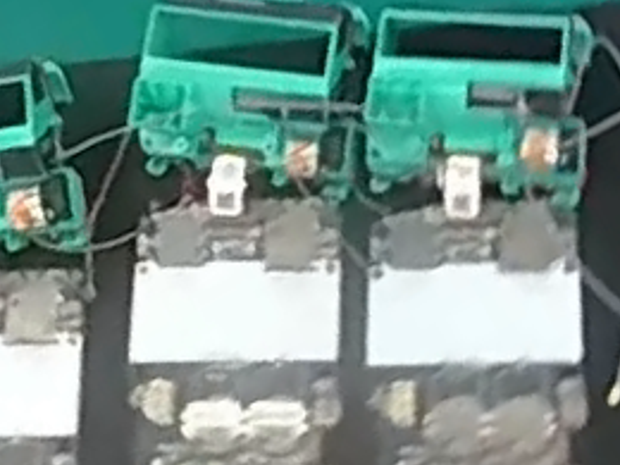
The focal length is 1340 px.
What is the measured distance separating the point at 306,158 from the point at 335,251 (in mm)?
36

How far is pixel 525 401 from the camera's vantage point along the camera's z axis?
413mm

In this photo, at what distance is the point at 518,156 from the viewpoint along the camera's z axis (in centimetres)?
42.2

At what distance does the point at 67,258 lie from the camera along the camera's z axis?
1.483 feet

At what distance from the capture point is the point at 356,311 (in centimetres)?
43.4

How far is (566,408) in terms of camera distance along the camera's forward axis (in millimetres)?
411

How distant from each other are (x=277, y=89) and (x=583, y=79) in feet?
0.332

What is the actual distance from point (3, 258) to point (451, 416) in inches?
6.05

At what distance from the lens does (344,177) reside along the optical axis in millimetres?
446

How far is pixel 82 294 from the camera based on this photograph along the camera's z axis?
0.451m

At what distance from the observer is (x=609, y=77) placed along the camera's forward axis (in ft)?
1.436

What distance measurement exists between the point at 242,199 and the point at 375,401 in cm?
7.8

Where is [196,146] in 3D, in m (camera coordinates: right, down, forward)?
(-0.037, -0.029, 0.447)

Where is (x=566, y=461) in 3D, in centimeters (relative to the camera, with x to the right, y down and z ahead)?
(7.8, 6.9, 40.7)

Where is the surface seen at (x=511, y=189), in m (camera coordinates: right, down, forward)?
(0.065, -0.014, 0.429)

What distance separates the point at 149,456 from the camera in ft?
1.417
